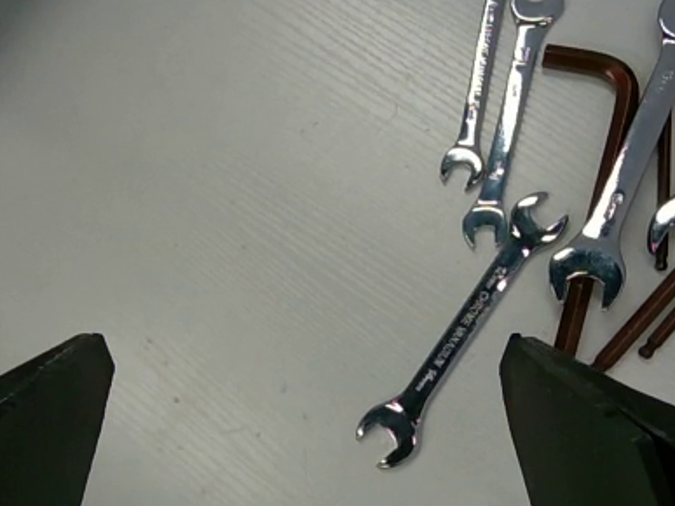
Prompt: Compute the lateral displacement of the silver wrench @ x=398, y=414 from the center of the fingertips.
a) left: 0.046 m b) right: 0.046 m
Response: b)

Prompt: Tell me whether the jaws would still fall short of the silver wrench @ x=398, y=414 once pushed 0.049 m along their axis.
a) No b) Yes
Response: b)

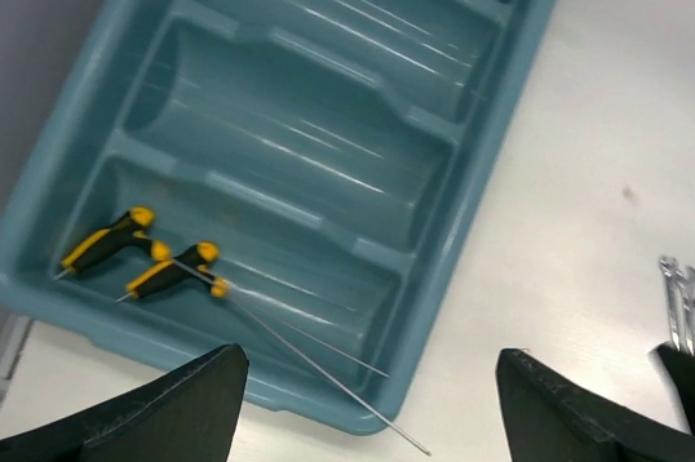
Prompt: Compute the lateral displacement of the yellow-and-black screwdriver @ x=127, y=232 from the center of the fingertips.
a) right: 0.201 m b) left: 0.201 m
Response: b)

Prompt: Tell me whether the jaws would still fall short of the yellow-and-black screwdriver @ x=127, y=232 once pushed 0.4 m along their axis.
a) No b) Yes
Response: a)

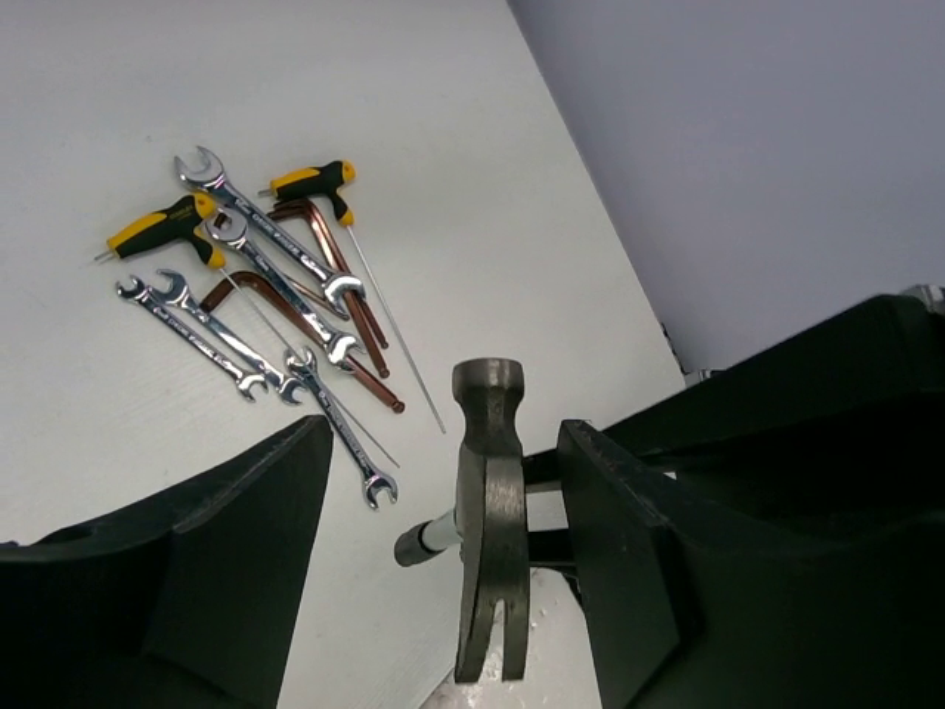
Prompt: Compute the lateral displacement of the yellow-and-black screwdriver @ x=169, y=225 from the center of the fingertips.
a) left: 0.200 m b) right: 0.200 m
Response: a)

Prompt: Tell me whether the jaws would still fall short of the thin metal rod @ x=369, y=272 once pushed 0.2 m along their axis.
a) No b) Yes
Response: b)

